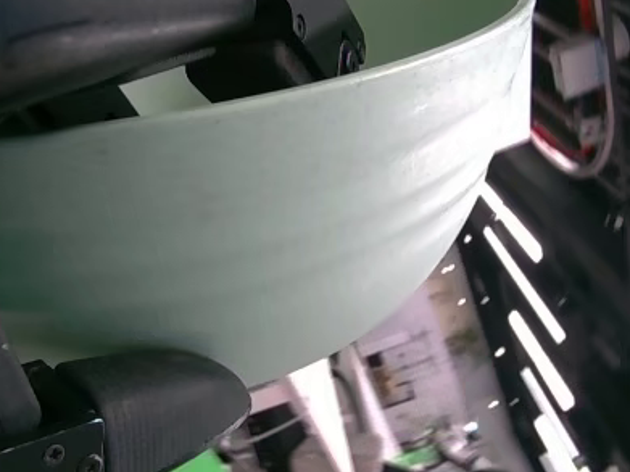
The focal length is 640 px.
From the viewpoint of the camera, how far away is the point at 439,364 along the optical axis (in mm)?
6151

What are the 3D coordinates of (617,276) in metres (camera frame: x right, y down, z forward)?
(2.472, 0.324, 5.333)

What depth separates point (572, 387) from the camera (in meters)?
6.08

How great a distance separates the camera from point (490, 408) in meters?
6.19

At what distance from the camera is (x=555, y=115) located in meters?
5.30

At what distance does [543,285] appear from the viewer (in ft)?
19.85

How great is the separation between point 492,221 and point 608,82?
6.068ft

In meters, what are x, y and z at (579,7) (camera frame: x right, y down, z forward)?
(1.894, -1.647, 4.553)

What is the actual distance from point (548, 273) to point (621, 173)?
153.4 cm

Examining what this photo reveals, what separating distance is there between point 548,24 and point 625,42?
2.479ft

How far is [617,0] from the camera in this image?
4184mm

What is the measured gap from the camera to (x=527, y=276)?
6065mm

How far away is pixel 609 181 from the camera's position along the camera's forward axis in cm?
497.7

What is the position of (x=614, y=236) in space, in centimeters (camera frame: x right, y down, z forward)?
(238.0, -0.5, 517.3)

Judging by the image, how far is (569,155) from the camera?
536.9cm
